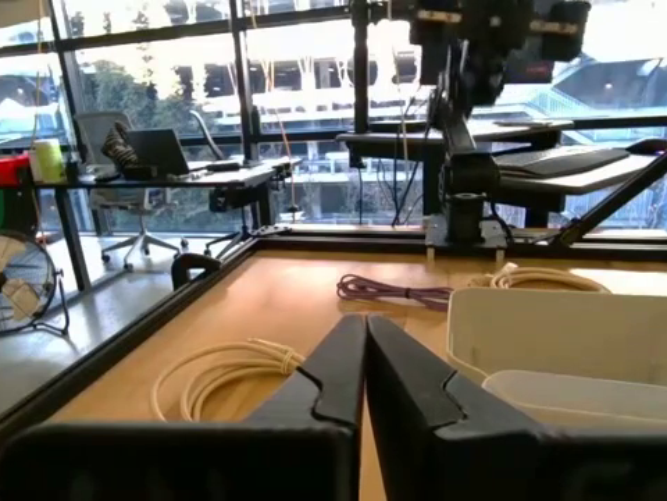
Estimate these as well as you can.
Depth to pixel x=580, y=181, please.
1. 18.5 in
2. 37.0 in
2
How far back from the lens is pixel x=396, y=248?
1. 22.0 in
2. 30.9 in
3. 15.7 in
2
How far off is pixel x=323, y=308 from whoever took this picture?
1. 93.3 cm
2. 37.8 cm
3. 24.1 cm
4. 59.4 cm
4
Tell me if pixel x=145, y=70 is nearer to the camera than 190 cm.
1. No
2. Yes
1
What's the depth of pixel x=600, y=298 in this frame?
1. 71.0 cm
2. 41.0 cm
2
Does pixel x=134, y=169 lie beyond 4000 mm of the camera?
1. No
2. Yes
1
